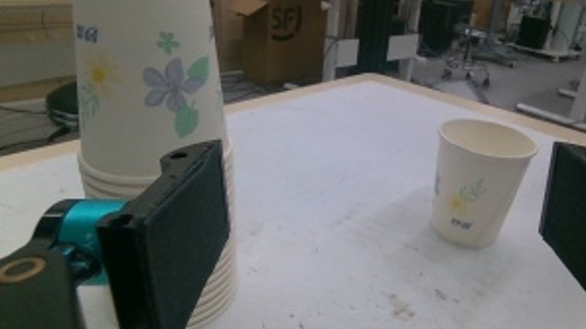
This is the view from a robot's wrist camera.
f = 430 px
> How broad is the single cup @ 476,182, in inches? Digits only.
2.4
